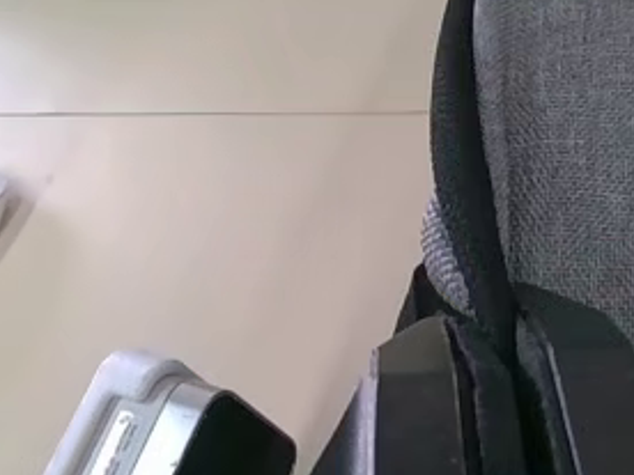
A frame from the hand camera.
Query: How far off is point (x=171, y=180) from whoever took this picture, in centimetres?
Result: Around 36.8 centimetres.
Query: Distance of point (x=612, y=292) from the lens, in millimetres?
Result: Roughly 102 millimetres.
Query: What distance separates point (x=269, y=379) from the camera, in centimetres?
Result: 27.8 centimetres, roughly.
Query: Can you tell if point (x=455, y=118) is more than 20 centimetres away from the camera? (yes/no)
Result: no
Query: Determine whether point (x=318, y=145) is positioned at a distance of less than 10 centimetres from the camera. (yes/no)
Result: no
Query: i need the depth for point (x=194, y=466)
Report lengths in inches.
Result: I'd say 6.3 inches.
